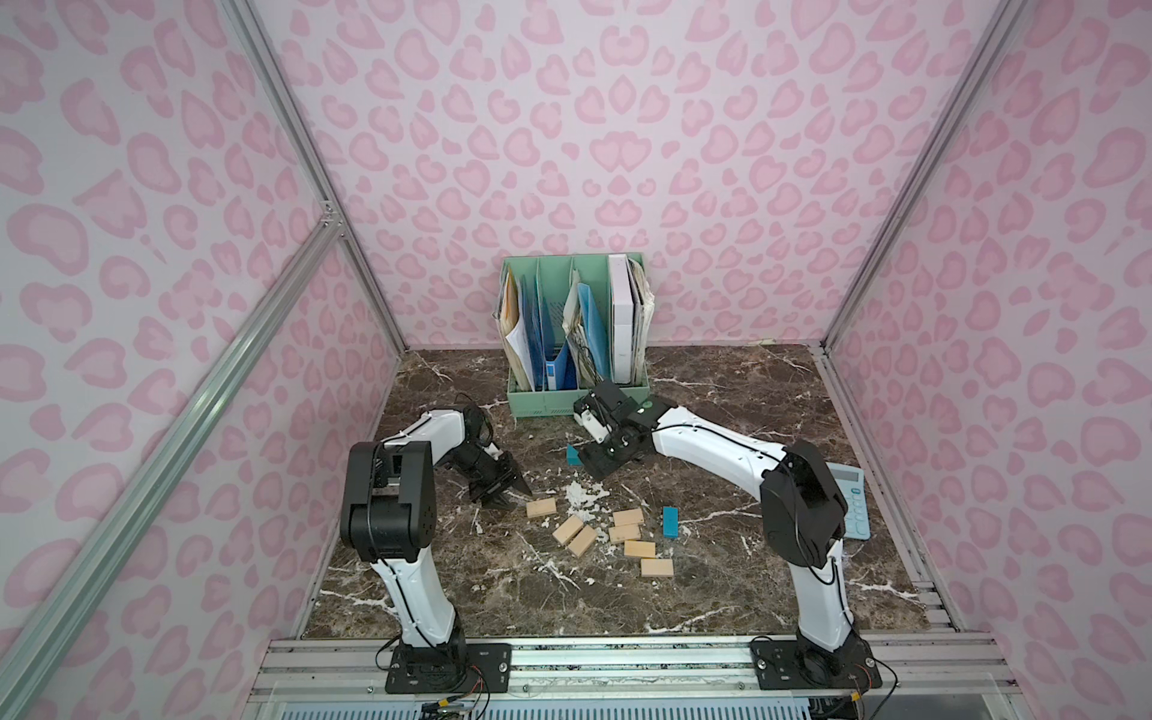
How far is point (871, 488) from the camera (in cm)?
97.5
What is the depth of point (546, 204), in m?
0.972
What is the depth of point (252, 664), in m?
0.742
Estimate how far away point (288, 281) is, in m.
0.798
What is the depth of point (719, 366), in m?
1.192
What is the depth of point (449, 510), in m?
0.938
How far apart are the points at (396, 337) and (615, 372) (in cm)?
61.2
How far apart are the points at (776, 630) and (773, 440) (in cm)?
40.3
